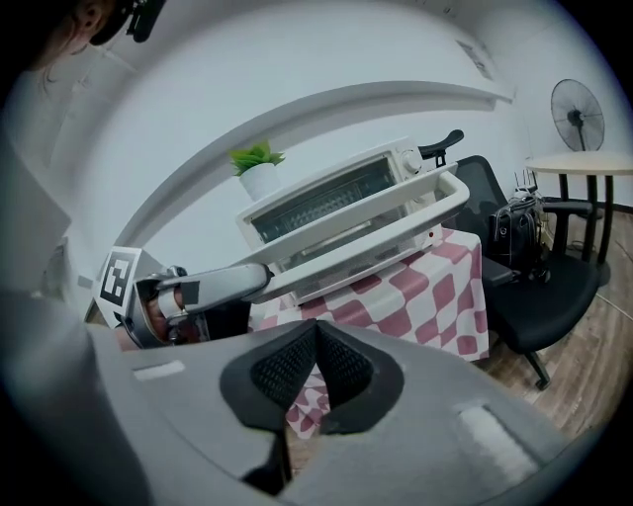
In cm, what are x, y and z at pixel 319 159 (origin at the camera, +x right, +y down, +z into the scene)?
(1.8, -50.1, 75.2)

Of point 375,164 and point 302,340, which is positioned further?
point 375,164

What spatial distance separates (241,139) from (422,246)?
964 millimetres

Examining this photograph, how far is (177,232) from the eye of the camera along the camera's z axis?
79.1 cm

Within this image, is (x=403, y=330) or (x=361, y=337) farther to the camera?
(x=403, y=330)

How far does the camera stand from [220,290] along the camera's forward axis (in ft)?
0.351

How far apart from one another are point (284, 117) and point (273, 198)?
72.3cm

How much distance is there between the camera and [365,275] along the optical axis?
0.334 metres

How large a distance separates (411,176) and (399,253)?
0.172 m

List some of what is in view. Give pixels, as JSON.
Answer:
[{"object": "handle", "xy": [397, 232]}]

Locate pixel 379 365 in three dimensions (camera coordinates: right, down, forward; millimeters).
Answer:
(27, 50, 52)

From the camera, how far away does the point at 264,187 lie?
1.156 feet

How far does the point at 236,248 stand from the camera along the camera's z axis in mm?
830

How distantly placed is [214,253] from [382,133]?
4.168 feet

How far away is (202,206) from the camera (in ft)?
2.514

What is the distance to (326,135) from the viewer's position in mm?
724

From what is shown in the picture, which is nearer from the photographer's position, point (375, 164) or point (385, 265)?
point (375, 164)

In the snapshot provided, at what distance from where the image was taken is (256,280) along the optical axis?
120mm
